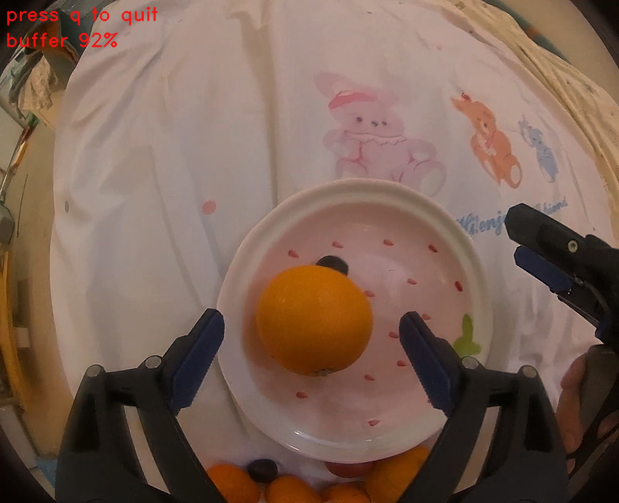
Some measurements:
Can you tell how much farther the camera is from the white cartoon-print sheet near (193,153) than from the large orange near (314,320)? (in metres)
about 0.053 m
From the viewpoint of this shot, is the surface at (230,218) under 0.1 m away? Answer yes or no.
no
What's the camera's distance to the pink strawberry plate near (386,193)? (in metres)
about 0.161 m
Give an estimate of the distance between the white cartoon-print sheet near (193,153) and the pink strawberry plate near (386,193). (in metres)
about 0.148 m
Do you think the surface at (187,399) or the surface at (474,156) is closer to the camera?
the surface at (187,399)
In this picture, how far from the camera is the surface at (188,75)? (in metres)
about 0.174 m
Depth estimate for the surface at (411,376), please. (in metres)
about 0.152 m
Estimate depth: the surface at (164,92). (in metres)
about 0.163 m
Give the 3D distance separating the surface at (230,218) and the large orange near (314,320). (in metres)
about 0.093 m
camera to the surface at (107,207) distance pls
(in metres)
about 0.126 m
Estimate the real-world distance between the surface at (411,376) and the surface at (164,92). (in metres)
about 0.334 m
